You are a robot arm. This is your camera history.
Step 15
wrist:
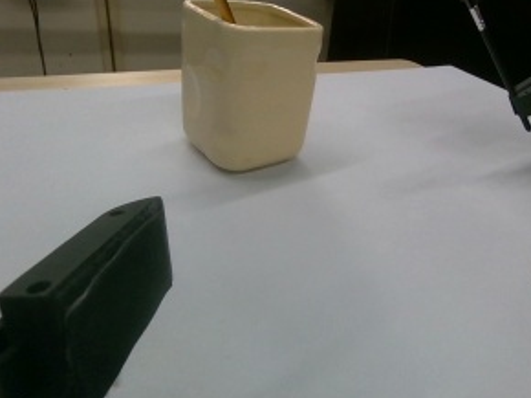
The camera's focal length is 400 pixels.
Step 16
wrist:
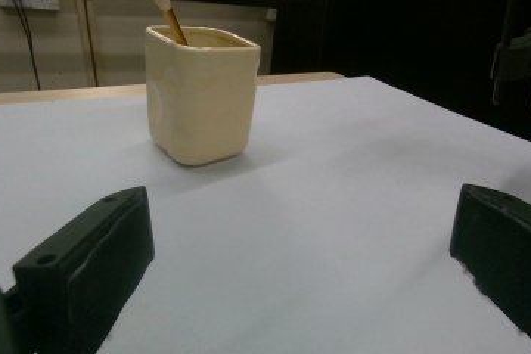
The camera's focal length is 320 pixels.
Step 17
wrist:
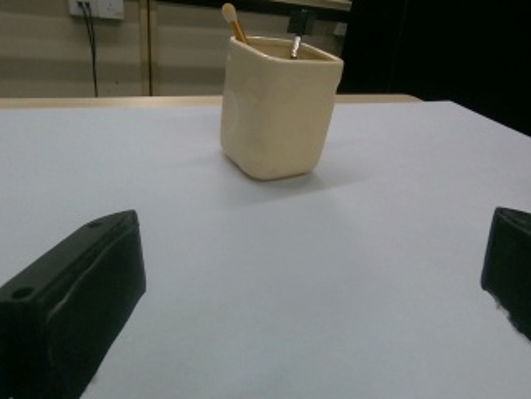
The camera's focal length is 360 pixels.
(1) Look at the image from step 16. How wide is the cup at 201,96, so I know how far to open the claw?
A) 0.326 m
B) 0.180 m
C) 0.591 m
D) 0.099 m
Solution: D
